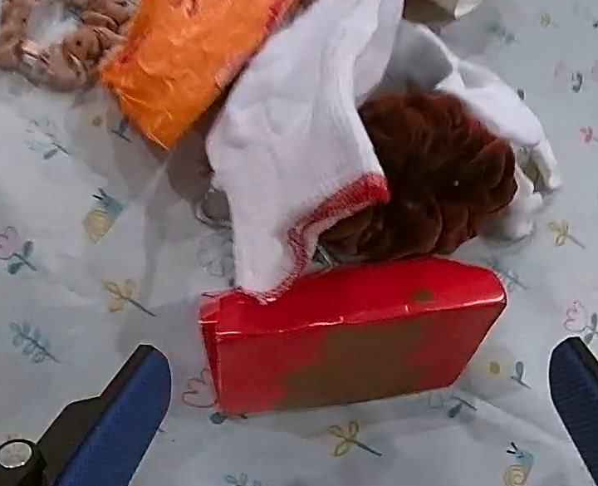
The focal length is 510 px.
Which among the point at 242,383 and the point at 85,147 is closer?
the point at 242,383

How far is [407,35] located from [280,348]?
0.12 m

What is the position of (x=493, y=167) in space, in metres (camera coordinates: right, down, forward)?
(0.072, -0.028, 0.178)

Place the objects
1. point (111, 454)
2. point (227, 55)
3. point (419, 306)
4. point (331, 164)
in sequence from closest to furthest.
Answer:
1. point (111, 454)
2. point (331, 164)
3. point (419, 306)
4. point (227, 55)

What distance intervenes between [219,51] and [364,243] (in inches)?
3.42

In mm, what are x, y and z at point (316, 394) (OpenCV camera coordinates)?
(5, 52, 172)

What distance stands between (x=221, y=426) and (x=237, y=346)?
0.162 ft

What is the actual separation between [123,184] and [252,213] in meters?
0.08

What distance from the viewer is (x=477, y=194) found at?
18.4cm

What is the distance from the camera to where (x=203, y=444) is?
174 millimetres

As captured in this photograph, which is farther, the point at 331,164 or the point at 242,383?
the point at 242,383

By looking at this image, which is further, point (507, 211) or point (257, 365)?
point (507, 211)

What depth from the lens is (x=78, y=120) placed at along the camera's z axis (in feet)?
0.68

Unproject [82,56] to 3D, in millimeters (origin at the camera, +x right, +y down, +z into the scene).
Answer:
(-99, -80, 204)

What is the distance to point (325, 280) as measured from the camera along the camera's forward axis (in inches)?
6.38

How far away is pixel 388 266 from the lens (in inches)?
6.80

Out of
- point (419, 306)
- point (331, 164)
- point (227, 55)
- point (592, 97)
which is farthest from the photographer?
point (592, 97)

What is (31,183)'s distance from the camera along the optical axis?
19.5cm

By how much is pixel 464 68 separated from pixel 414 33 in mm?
36

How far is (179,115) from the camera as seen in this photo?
173 millimetres

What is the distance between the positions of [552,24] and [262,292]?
0.25 metres

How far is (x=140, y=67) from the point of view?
17.3 centimetres

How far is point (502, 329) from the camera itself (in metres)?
0.20
